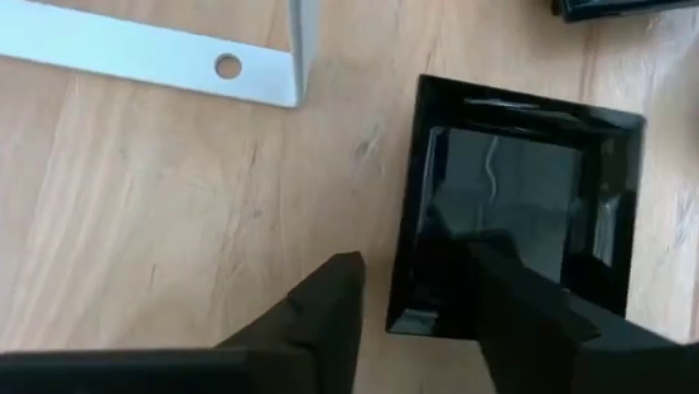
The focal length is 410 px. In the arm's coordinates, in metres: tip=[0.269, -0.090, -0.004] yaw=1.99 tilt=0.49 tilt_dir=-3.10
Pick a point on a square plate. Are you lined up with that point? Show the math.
Square plate: at (520, 212)
Where the gripper would land: (409, 256)
Error right in the image ≈ 0.026 m
Error up in the image ≈ 0.012 m
Image right, in the arm's axes = (cos(yaw), sin(yaw)) = (cos(1.99), sin(1.99)) = (-0.407, 0.913)
Image up, in the arm's axes = (-sin(yaw), cos(yaw)) = (-0.913, -0.407)
Move = error right × image right + error up × image up = 0.026 × (-0.407, 0.913) + 0.012 × (-0.913, -0.407) = (-0.022, 0.019) m
Target = tip + move = (0.269, -0.090) + (-0.022, 0.019) = (0.247, -0.071) m
Distance to move = √((-0.022)² + 0.019²) = 0.029 m
Lined up (within 0.02 m)? 0.029 ≥ 0.02, so no
